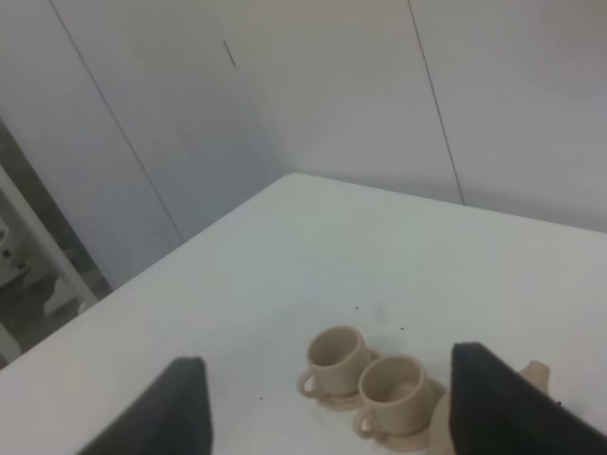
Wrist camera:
- Find: distance between gripper tips and the cups at (337, 351).
- 16.9 in
- How far are the pincers' tips from the teapot at (536, 373)?
- 1.7 in
